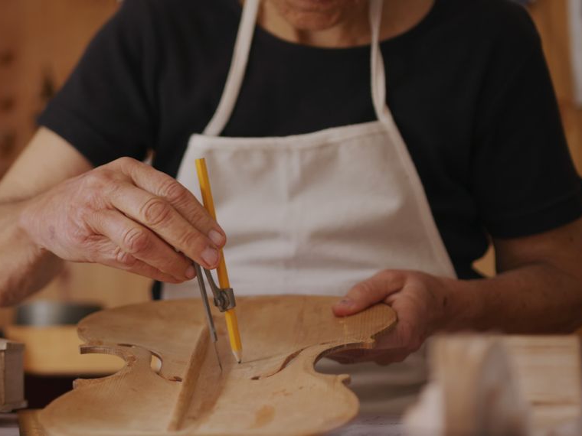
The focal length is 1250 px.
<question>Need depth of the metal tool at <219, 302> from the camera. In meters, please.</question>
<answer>1.04</answer>
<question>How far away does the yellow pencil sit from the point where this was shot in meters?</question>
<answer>1.05</answer>
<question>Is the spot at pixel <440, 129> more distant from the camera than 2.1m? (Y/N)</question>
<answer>N</answer>
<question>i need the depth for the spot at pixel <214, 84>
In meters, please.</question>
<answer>1.37</answer>
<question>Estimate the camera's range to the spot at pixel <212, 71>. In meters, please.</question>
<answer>1.38</answer>
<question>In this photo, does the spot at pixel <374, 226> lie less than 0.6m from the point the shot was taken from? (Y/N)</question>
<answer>N</answer>
